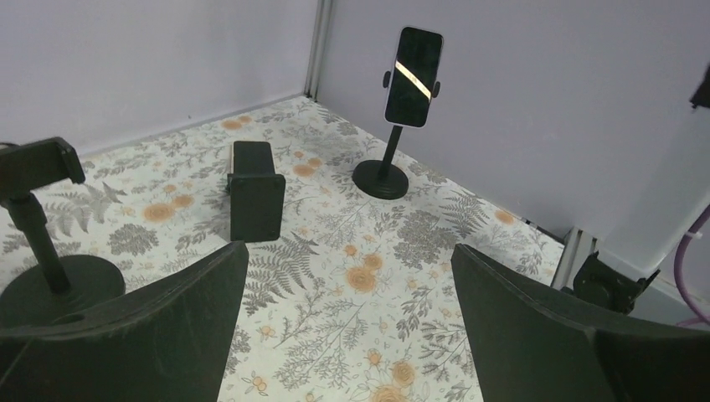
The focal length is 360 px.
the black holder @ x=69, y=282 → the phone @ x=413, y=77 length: 522 millimeters.
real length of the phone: 146 millimeters.
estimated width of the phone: 71 millimeters.
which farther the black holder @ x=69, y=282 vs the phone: The phone.
